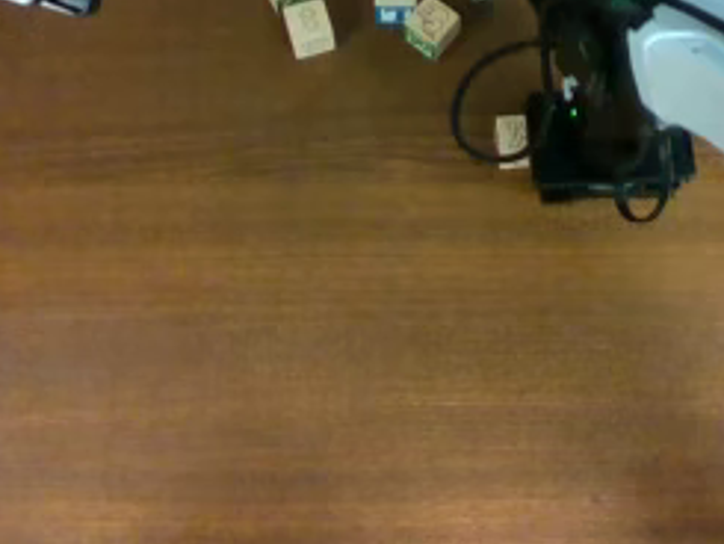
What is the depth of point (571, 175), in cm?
83.1
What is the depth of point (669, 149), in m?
0.84
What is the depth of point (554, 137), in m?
0.84
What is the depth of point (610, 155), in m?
0.80
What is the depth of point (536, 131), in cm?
84.3
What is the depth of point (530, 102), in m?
0.85
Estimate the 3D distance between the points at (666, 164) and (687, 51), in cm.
22.3
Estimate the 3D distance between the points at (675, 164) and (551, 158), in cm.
7.7
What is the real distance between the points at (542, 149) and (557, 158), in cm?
1.1
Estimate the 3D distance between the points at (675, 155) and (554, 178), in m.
0.08
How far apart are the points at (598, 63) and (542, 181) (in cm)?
16.4
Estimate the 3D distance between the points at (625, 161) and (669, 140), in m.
0.05
